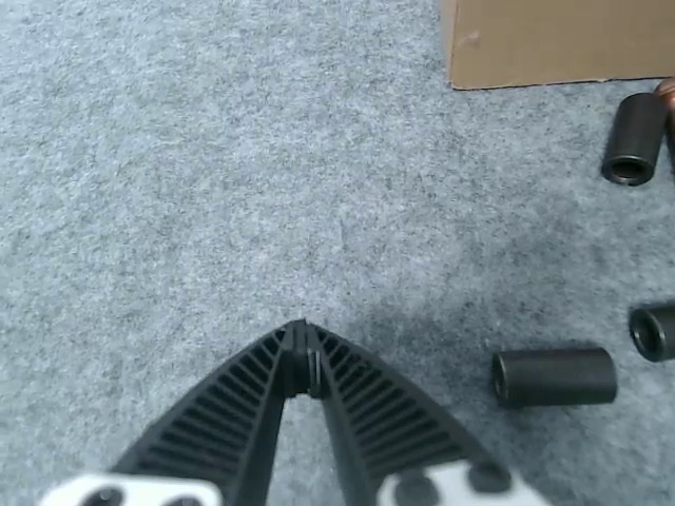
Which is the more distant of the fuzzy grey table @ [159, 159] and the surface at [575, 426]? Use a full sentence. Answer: Depth comparison of the fuzzy grey table @ [159, 159] and the surface at [575, 426]: the farther is the fuzzy grey table @ [159, 159].
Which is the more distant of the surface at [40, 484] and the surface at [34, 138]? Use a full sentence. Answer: Depth comparison of the surface at [40, 484] and the surface at [34, 138]: the farther is the surface at [34, 138].
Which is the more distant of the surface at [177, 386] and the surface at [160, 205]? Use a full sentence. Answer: Depth comparison of the surface at [177, 386] and the surface at [160, 205]: the farther is the surface at [160, 205].
